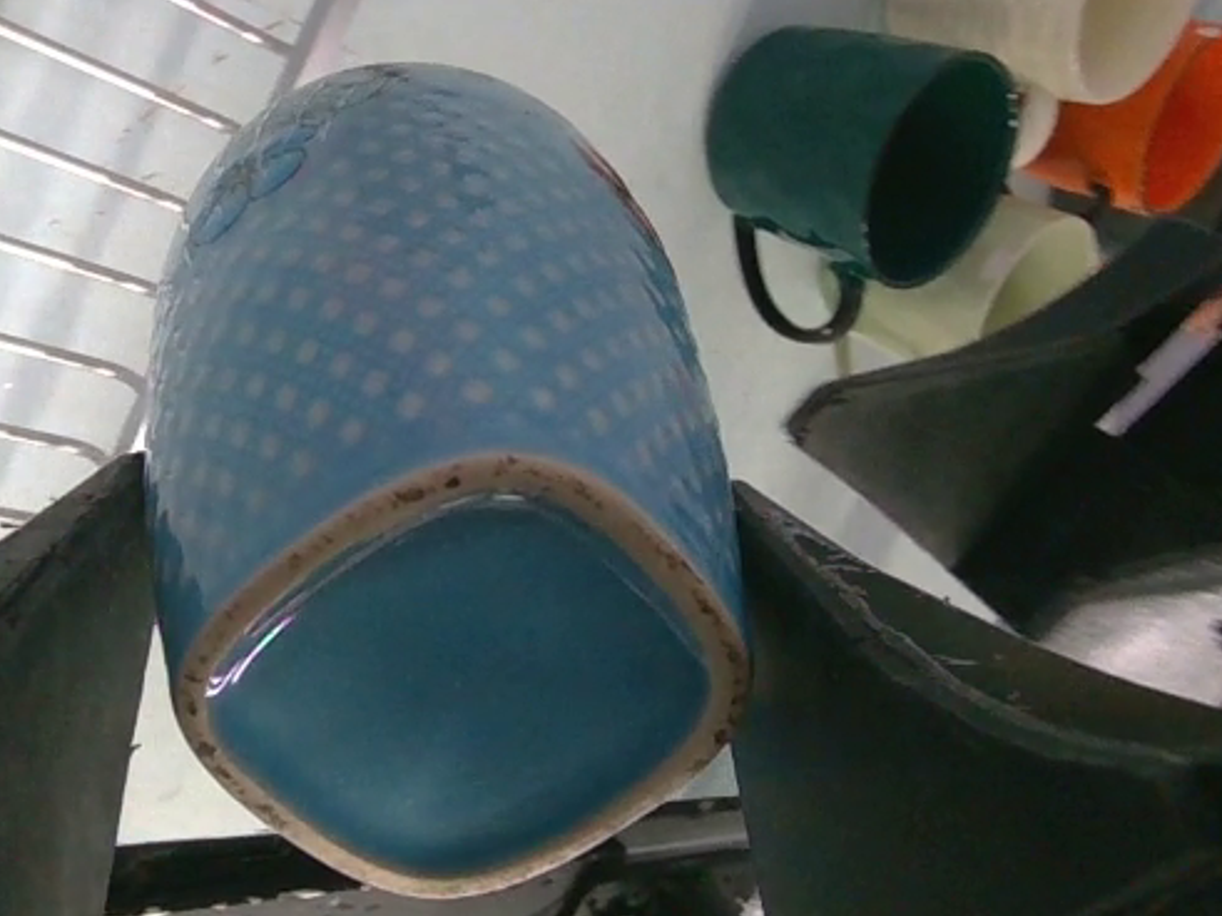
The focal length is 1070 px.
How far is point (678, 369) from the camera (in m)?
0.12
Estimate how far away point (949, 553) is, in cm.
25.6
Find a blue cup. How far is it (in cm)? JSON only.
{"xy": [441, 494], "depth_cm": 9.4}
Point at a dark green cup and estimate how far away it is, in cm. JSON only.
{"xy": [859, 138], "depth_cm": 36.7}
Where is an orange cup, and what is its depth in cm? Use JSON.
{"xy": [1146, 145], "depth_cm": 46.7}
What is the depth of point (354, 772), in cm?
11.0
